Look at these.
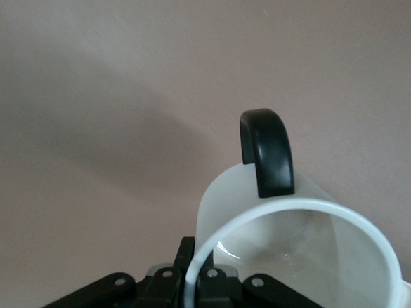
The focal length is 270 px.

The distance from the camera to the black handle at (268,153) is 10.9 cm.
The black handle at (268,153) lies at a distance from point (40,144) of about 33.1 cm.
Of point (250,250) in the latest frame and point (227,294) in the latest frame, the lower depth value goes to point (227,294) in the latest frame.
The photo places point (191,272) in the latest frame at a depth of 11.8 cm.
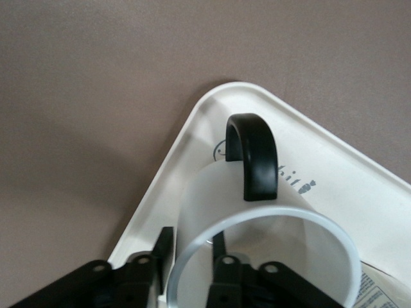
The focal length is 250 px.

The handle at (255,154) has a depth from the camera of 10.6 cm.
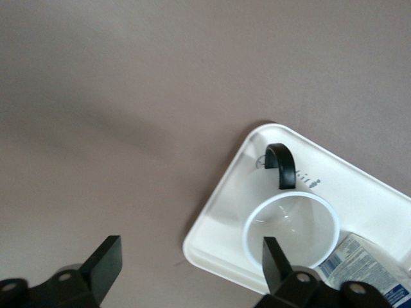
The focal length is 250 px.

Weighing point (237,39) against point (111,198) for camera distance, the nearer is point (237,39).
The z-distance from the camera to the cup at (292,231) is 29.2 cm.
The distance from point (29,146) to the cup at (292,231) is 32.7 cm.
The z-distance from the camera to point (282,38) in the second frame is 16.5 cm.
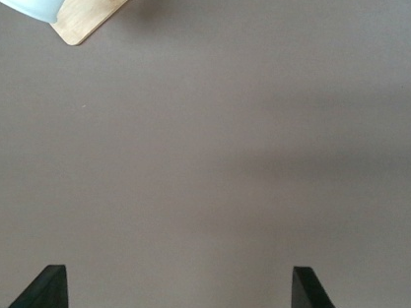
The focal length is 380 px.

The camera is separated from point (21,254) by 64.8 cm.
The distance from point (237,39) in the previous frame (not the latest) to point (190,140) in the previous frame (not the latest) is 12.2 cm.
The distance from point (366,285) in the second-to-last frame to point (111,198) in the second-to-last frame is 28.5 cm.
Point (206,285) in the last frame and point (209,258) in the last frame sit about 5.2 cm from each other.
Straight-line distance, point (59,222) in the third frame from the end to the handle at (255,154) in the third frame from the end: 17.0 cm.
